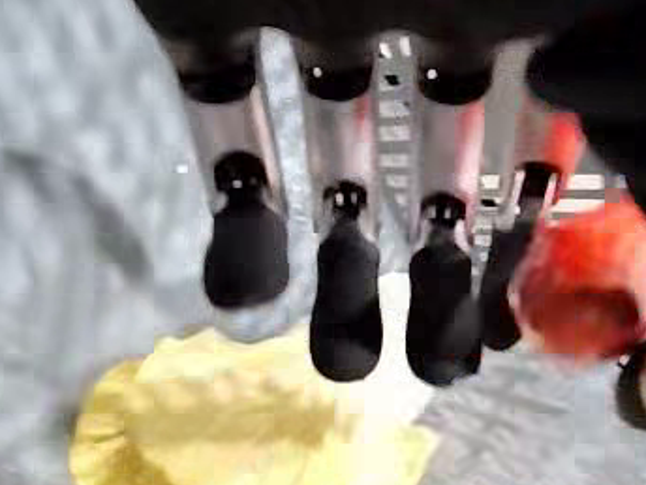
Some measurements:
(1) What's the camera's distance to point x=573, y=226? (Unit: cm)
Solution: Roughly 11.2 cm
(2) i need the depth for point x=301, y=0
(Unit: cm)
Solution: Roughly 8.4 cm
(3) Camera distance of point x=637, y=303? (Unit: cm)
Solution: Roughly 9.8 cm
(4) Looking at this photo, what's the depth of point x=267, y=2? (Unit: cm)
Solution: Roughly 8.7 cm
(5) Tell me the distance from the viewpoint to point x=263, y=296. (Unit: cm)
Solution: Roughly 12.6 cm
